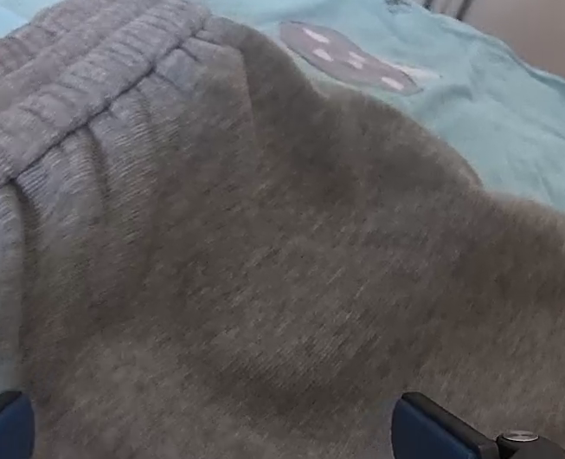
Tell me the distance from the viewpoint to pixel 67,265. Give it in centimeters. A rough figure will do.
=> I'd estimate 18 centimeters.
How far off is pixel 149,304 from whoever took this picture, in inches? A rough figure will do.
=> Looks like 7 inches.
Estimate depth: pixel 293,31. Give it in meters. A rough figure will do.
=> 0.39 meters or so.
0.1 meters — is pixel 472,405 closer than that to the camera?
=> No.
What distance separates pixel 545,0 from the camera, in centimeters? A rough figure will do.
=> It's roughly 111 centimeters from the lens.
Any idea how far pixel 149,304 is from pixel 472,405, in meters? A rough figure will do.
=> That's roughly 0.11 meters.
